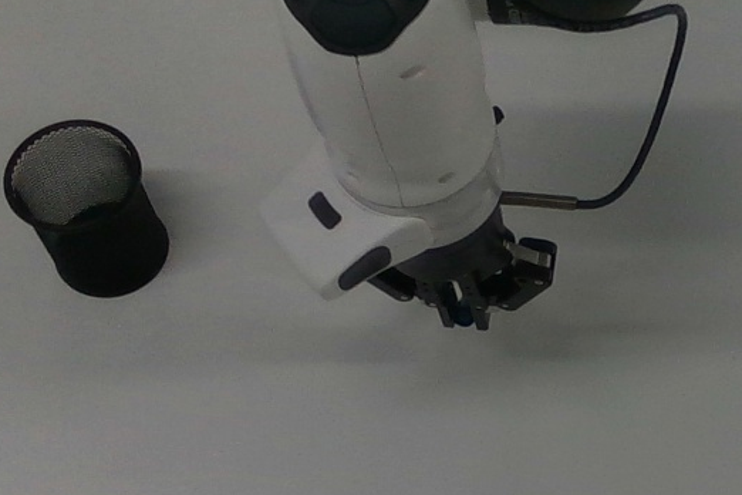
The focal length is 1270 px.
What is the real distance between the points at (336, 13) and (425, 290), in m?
0.284
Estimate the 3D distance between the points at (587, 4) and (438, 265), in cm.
17.2
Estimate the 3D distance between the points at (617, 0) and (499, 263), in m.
0.195
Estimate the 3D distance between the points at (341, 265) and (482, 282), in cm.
16.3
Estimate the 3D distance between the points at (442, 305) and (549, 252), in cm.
9.5
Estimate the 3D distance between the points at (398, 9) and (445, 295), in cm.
32.5
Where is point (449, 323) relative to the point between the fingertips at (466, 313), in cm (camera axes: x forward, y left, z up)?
-1.0, 1.1, -0.7
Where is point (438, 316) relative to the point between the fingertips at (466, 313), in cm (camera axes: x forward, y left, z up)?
-2.0, 1.8, -0.3
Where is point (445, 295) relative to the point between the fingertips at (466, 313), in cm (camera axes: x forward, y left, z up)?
-3.0, 1.2, 1.0
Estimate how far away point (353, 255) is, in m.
0.639
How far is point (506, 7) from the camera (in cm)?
60.9
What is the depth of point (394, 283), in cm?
79.6
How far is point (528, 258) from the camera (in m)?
0.757
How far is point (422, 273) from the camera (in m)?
0.712
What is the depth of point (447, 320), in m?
0.843
